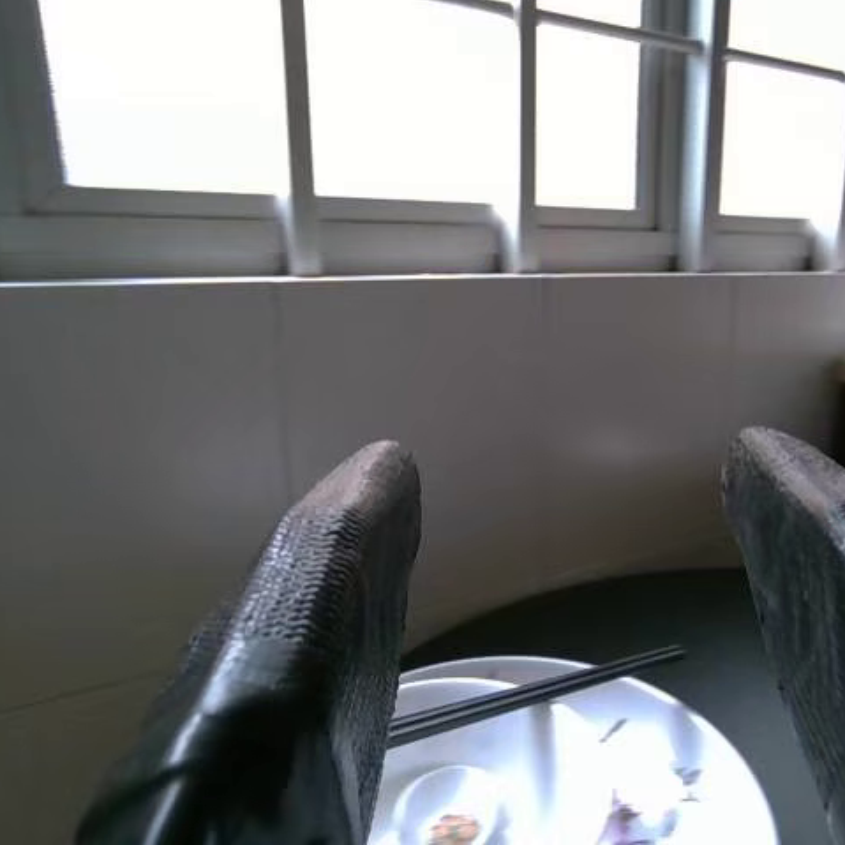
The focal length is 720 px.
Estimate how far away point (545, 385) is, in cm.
54.5
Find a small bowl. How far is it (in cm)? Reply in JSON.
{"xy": [452, 791], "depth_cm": 32.4}
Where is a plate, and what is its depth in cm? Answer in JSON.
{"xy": [538, 748], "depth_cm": 33.8}
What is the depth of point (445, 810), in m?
0.317
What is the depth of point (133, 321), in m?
0.396
